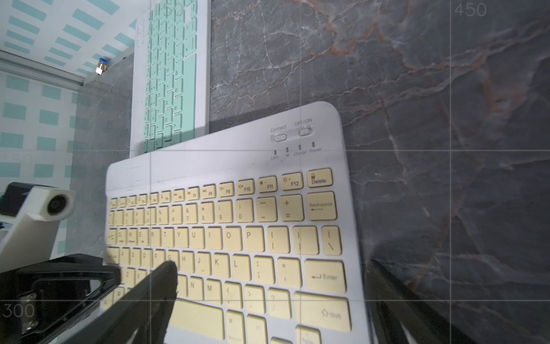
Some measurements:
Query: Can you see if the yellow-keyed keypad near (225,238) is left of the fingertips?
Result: yep
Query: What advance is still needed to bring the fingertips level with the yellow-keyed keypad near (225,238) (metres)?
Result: ~0.038 m
